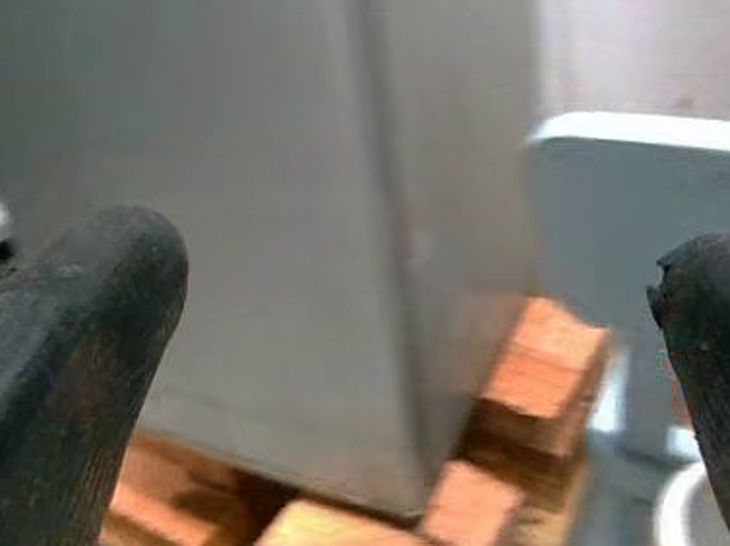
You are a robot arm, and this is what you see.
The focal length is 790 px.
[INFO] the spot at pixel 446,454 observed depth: 80.9 cm.
